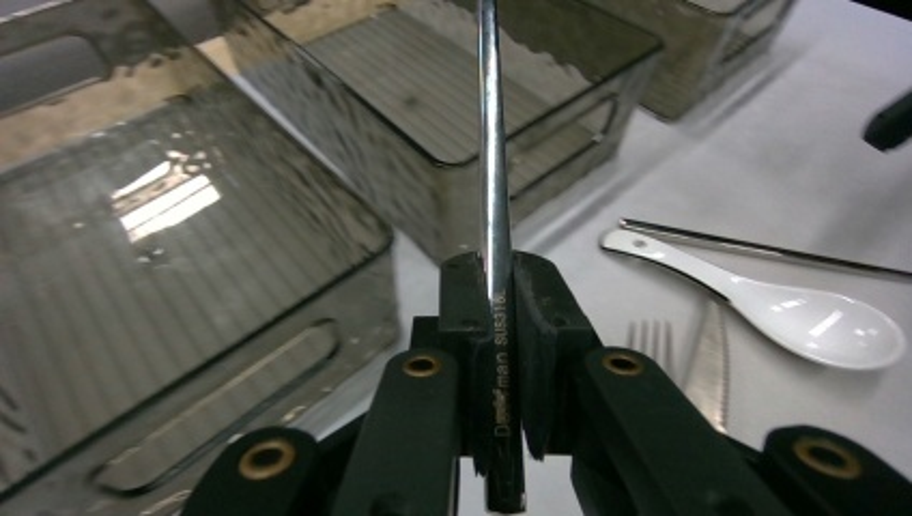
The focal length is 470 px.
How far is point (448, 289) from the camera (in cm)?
9.4
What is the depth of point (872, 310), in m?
0.216
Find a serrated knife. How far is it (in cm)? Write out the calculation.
Position in the image: (708, 375)
Endpoints: (692, 365), (728, 367)
Apparent size = sqrt((728 - 692)^2 + (367 - 365)^2) = 36 px
True size: about 1.7 cm
Depth = focal length * true size / apparent size = 470 * 1.7 / 36 = 22.2 cm
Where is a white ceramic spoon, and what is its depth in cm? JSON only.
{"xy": [831, 327], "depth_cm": 22.3}
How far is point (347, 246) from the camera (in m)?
0.220
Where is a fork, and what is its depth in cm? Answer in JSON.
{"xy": [648, 332], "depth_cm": 22.8}
